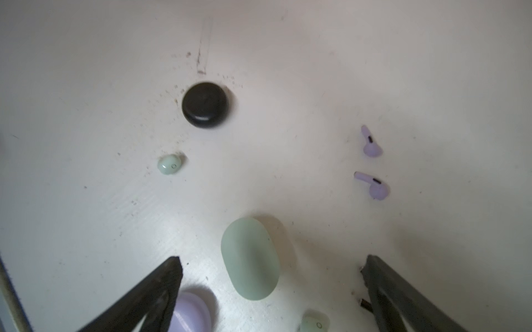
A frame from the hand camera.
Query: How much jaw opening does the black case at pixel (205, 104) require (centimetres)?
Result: roughly 4.9 cm
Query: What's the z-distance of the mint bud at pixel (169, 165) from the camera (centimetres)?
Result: roughly 18.5 cm
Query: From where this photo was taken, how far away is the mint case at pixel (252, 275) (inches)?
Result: roughly 6.5 in
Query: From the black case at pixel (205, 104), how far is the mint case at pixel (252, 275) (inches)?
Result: roughly 6.4 in
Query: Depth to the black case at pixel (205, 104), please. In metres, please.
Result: roughly 0.192 m
